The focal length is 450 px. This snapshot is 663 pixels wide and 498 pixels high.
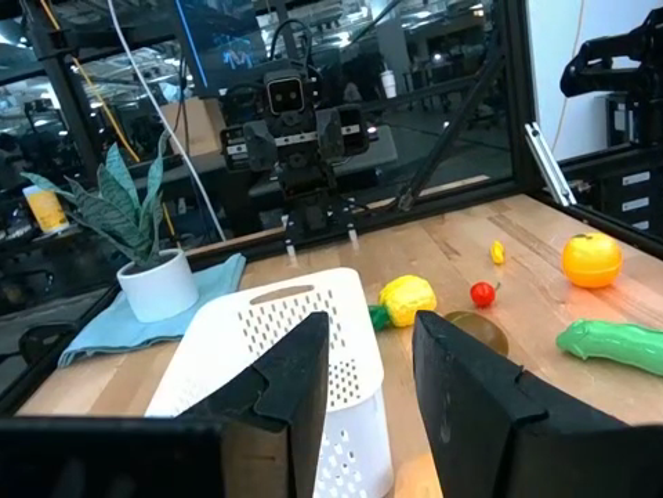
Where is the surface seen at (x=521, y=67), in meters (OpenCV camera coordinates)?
(0.289, -0.277, 0.679)

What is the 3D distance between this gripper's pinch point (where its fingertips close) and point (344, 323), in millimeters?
312

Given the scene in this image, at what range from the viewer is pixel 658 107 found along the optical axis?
2.326 ft

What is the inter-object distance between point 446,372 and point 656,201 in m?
0.849

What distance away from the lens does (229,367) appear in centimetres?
41.6

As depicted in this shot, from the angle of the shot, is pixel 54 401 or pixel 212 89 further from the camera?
pixel 212 89

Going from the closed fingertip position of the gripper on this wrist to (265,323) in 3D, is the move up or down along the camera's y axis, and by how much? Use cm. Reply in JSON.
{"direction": "down", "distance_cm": 4.9}

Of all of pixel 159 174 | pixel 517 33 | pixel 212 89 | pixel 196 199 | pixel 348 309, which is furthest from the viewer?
pixel 196 199

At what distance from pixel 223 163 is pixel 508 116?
63.8 centimetres

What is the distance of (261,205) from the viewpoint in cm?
104.6

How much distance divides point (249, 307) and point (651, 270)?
15.46 inches

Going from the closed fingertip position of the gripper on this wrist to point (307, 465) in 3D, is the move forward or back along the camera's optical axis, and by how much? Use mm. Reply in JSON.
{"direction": "back", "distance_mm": 33}

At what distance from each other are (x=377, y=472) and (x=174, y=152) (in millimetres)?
1030

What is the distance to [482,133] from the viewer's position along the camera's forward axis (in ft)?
2.556

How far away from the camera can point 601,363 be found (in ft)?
1.091

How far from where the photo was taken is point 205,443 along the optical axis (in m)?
0.035

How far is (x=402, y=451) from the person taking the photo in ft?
0.990

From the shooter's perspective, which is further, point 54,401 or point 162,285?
point 162,285

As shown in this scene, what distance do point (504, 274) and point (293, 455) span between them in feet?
1.567

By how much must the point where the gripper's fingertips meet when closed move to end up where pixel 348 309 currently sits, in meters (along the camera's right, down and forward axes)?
(0.005, 0.035, 0.303)

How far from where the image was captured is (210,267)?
2.503 ft

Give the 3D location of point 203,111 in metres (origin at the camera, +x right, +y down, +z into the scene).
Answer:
(-0.328, -0.353, 1.150)

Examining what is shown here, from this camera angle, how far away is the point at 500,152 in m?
0.786

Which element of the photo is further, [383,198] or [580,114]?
[580,114]

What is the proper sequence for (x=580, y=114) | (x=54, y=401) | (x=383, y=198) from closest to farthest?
(x=54, y=401)
(x=383, y=198)
(x=580, y=114)

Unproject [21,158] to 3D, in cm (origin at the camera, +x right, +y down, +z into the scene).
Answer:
(-221.6, -64.6, 318.0)

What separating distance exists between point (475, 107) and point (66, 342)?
2.204 feet
